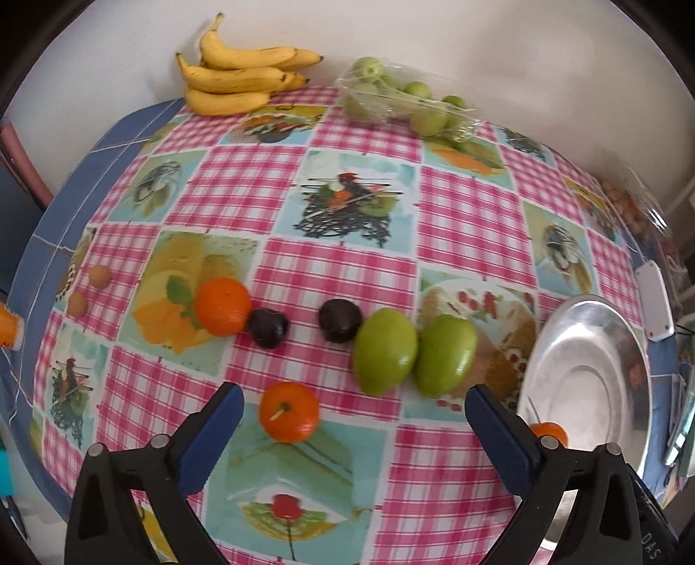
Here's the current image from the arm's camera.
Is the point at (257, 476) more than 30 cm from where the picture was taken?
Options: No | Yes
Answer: No
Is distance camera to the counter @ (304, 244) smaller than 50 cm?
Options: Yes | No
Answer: Yes
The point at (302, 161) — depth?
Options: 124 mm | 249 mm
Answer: 249 mm
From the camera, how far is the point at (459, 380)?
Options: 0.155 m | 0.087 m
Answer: 0.155 m
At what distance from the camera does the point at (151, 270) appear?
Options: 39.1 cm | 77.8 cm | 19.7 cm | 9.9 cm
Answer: 19.7 cm
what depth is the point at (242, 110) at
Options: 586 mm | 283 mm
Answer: 283 mm
